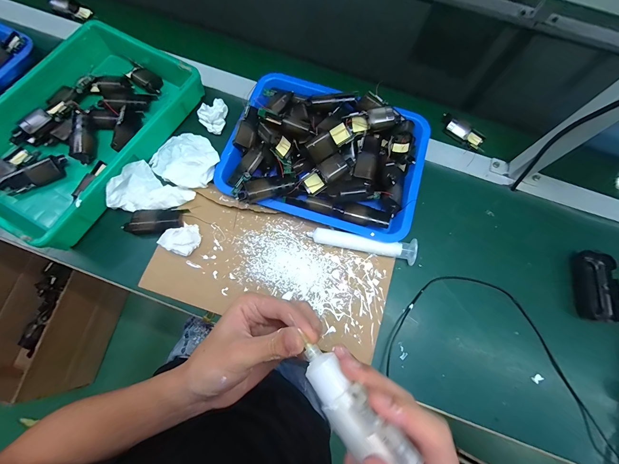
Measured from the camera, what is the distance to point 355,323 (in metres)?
0.421

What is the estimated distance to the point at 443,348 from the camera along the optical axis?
1.374ft

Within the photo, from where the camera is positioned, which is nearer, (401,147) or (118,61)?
(401,147)

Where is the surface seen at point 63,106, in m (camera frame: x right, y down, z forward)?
(-0.430, -0.219, 0.484)

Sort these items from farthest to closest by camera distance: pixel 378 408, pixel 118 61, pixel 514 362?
pixel 118 61, pixel 514 362, pixel 378 408

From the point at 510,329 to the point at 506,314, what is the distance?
23mm

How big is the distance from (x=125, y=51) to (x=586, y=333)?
964 millimetres

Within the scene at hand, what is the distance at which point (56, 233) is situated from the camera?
0.386 m

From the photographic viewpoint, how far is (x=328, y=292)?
1.429 ft

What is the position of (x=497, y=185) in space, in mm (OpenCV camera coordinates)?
(351, -86, 515)

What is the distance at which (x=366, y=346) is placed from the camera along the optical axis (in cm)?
41.1

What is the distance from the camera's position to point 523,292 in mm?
460

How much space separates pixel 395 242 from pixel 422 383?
0.209m

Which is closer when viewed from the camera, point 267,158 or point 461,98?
point 267,158

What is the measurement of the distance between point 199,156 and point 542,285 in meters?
0.613

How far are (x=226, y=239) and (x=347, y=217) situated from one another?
20.2 centimetres

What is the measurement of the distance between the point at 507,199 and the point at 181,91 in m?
0.610

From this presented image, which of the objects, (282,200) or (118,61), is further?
(118,61)

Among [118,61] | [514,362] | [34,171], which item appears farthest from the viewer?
[118,61]

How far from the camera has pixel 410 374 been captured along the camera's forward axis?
40.4cm

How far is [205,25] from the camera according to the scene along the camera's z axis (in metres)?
1.681

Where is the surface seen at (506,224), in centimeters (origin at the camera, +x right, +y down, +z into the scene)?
(35.7, -1.3, 50.1)

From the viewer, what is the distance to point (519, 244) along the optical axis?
0.486 metres
